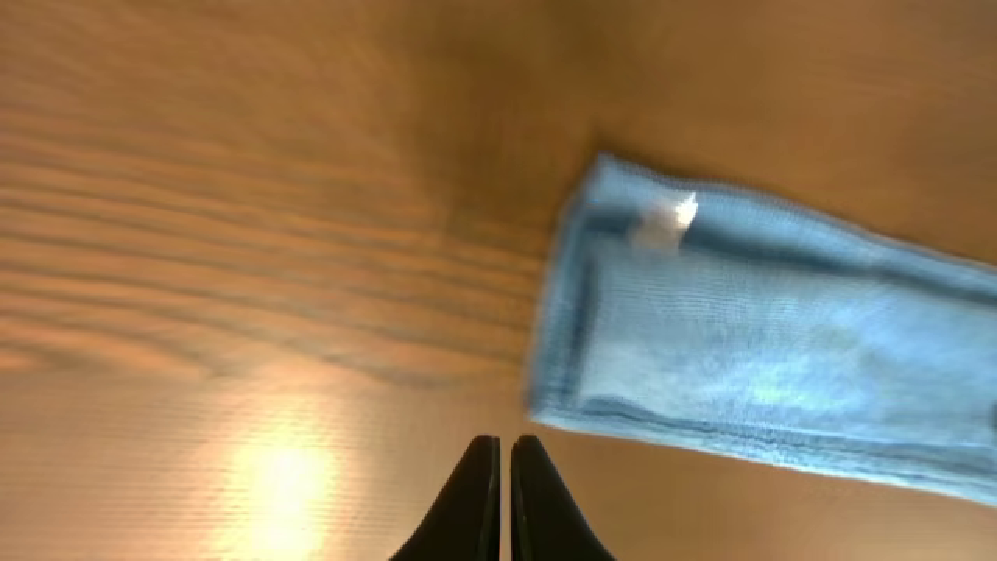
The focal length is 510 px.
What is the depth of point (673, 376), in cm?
24.7
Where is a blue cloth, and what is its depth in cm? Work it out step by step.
Location: (784, 345)
Opposite edges: (759, 460), (803, 209)
Span in pixels = √((803 − 759)² + (460 − 209)²) = 255 px
True span ≈ 13.0 cm
Distance = focal length × true span ÷ span in pixels = 510 × 13.0 ÷ 255 = 26.0 cm
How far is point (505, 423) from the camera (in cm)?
23.5
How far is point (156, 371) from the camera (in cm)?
20.8
